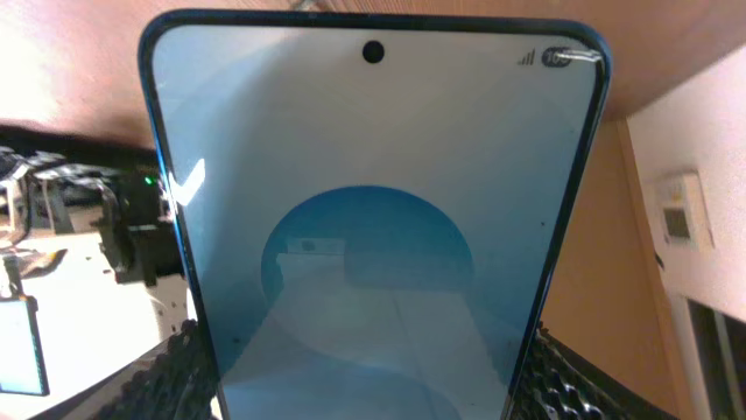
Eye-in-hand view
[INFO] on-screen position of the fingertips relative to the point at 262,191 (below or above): Below
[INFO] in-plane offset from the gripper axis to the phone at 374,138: Right: 0.1 cm / up: 5.4 cm
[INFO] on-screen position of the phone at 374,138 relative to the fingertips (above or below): Above
